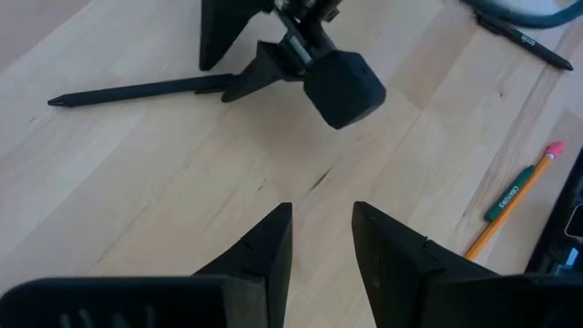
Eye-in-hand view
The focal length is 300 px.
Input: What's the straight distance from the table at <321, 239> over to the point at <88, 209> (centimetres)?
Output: Approx. 18.2cm
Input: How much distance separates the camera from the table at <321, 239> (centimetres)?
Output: Approx. 25.4cm
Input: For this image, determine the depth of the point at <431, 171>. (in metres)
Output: Approx. 0.289m
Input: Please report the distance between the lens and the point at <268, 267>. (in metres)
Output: Approx. 0.063m
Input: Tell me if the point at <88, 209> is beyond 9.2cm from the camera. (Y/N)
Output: Y
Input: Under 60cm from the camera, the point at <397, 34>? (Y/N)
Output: Y
